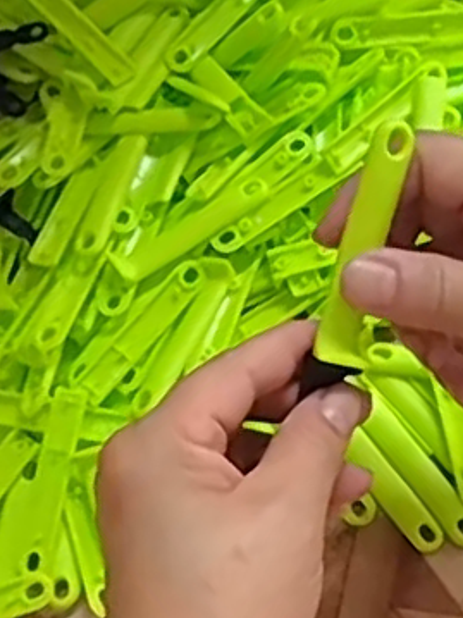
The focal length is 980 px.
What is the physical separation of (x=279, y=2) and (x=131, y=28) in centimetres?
7.1

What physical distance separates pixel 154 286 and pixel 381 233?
153mm

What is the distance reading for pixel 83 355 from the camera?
42.6cm

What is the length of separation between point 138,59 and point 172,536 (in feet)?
0.911

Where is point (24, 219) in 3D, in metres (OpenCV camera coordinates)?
(-0.092, -0.040, 0.456)

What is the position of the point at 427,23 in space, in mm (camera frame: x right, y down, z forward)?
(95, -138, 469)

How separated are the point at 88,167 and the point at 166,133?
0.040 metres

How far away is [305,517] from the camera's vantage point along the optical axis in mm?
271

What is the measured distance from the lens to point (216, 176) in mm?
445

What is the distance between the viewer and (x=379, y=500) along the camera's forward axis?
40.3cm

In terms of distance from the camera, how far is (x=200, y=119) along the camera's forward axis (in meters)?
0.451

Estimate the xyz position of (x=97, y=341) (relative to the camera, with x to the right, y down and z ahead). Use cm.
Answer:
(-5.6, 1.4, 42.7)

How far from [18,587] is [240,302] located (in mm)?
148

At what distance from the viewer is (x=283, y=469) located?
0.910ft

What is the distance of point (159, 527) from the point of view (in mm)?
257

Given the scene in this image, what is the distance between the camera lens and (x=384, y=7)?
0.469 meters

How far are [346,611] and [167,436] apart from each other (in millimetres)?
160

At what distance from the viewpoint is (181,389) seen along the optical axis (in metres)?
0.280
